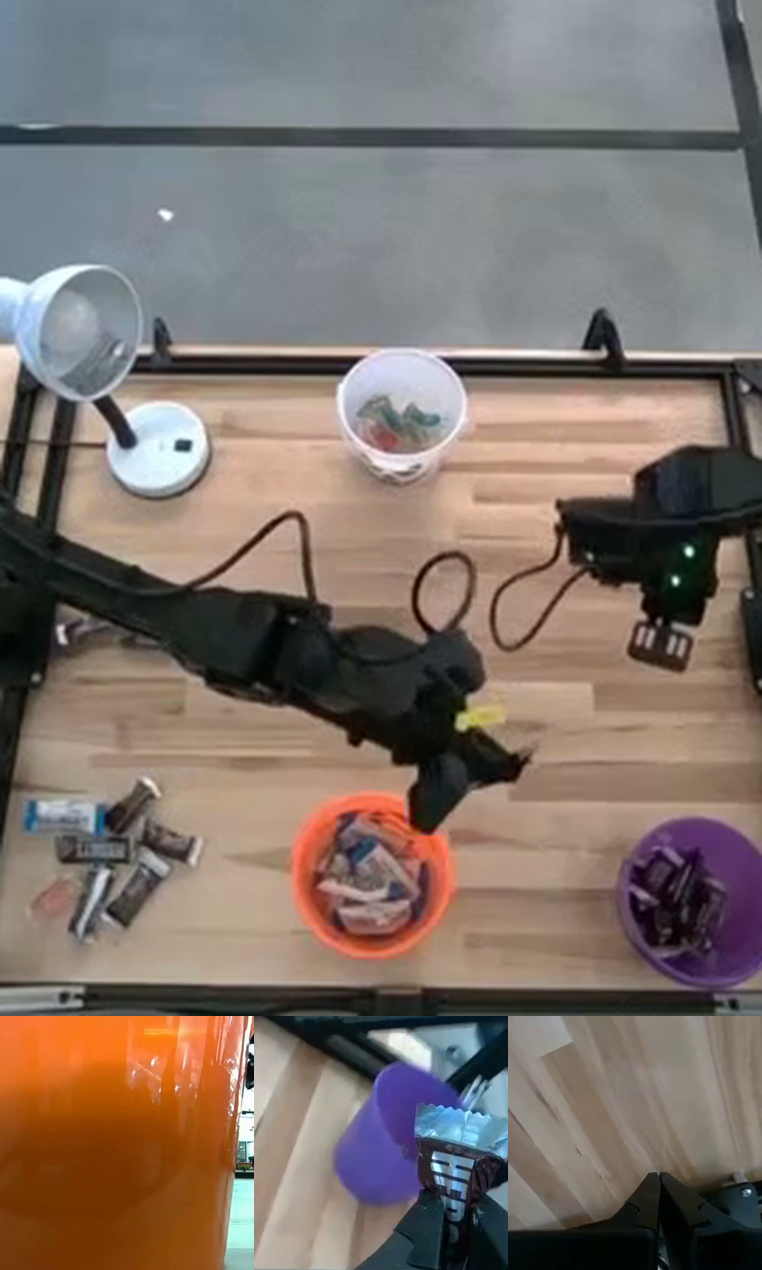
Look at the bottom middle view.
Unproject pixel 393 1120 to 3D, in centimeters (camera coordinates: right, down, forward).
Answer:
(1.7, -2.8, 42.5)

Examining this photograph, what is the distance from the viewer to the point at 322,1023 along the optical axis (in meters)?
0.45

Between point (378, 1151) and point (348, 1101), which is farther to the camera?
point (348, 1101)

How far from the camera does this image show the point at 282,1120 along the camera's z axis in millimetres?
387

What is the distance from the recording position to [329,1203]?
1.207 ft

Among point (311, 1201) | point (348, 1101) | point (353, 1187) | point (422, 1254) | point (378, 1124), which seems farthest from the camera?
point (348, 1101)

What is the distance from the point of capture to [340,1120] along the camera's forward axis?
434mm

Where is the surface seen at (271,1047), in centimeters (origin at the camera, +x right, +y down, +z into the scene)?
(-13.4, -11.9, 43.1)

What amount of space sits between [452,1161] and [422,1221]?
2.3cm

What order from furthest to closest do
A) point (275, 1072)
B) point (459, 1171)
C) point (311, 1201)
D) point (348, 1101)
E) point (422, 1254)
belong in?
point (348, 1101) > point (275, 1072) > point (311, 1201) > point (459, 1171) > point (422, 1254)

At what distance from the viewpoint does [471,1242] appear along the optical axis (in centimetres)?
7.5

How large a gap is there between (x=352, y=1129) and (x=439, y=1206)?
0.952ft

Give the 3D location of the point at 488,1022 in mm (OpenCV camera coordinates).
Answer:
(135, -151, 403)

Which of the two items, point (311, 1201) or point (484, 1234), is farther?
point (311, 1201)

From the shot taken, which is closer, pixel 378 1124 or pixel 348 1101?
pixel 378 1124

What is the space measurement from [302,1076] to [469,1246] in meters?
0.39

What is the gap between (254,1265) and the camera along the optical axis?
11.77 inches

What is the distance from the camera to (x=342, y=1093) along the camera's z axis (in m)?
0.46

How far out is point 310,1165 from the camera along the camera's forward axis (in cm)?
37.8

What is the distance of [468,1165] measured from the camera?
92mm

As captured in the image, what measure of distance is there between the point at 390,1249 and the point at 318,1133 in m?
0.35

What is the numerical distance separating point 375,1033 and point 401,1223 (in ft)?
1.70

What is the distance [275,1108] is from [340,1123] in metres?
0.08
